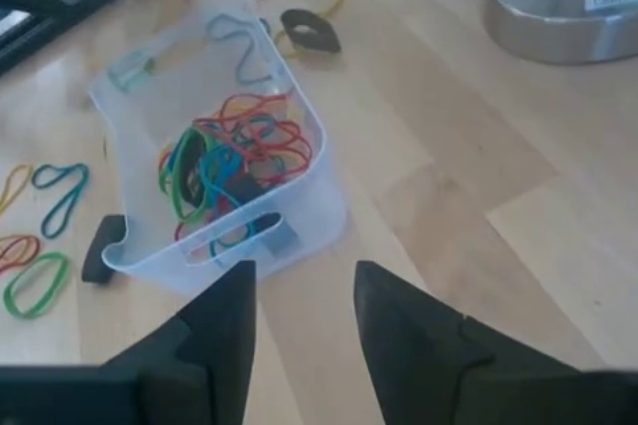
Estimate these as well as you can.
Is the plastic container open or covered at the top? The plastic container is open at the top.
Which way should the end effector shift to line up with the bin @ (225, 155), left or right? left
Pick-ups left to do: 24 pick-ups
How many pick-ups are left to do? There are 24 pick-ups left to do.
From the camera, how far is the bin @ (225, 155), in mm? Digits only. 312
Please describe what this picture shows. A translucent plastic container holding colourful rubber bands stands on a light wooden surface, with more bands scattered nearby and two dark gripper fingers in the foreground.
